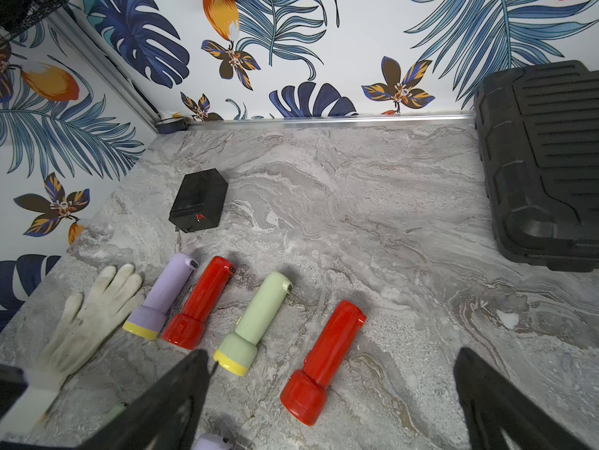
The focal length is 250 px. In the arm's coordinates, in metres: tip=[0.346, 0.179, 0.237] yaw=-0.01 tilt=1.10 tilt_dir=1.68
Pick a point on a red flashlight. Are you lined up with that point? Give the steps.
Red flashlight: pixel (303, 397)
Going straight down, the gripper lands at: (380, 398)
Error right in the image ≈ -0.074 m
Error up in the image ≈ -0.001 m
Image right, in the arm's axes = (cos(yaw), sin(yaw)) = (cos(-0.01), sin(-0.01)) = (1.000, -0.010)
Image up, in the arm's axes = (-sin(yaw), cos(yaw)) = (0.010, 1.000)
Move = error right · image right + error up · image up = -0.074 · (1.000, -0.010) + (-0.001) · (0.010, 1.000) = (-0.074, 0.000) m
Target = tip + move = (0.346, 0.179) + (-0.074, 0.000) = (0.272, 0.179) m
Distance to move = √((-0.074)² + 0.000²) = 0.074 m
Lined up (within 0.02 m)? 0.074 ≥ 0.02, so no
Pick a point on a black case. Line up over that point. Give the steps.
Black case: pixel (595, 169)
Going straight down, the gripper lands at: (380, 398)
Error right in the image ≈ 0.250 m
Error up in the image ≈ 0.183 m
Image right, in the arm's axes = (cos(yaw), sin(yaw)) = (cos(-0.01), sin(-0.01)) = (1.000, -0.010)
Image up, in the arm's axes = (-sin(yaw), cos(yaw)) = (0.010, 1.000)
Move = error right · image right + error up · image up = 0.250 · (1.000, -0.010) + 0.183 · (0.010, 1.000) = (0.252, 0.180) m
Target = tip + move = (0.346, 0.179) + (0.252, 0.180) = (0.598, 0.359) m
Distance to move = √(0.252² + 0.180²) = 0.310 m
Already lined up (within 0.02 m)? 0.310 ≥ 0.02, so no
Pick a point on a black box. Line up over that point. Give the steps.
Black box: pixel (195, 211)
Going straight down, the gripper lands at: (380, 398)
Error right in the image ≈ -0.285 m
Error up in the image ≈ 0.248 m
Image right, in the arm's axes = (cos(yaw), sin(yaw)) = (cos(-0.01), sin(-0.01)) = (1.000, -0.010)
Image up, in the arm's axes = (-sin(yaw), cos(yaw)) = (0.010, 1.000)
Move = error right · image right + error up · image up = -0.285 · (1.000, -0.010) + 0.248 · (0.010, 1.000) = (-0.283, 0.251) m
Target = tip + move = (0.346, 0.179) + (-0.283, 0.251) = (0.063, 0.430) m
Distance to move = √((-0.283)² + 0.251²) = 0.378 m
Already lined up (within 0.02 m)? 0.378 ≥ 0.02, so no
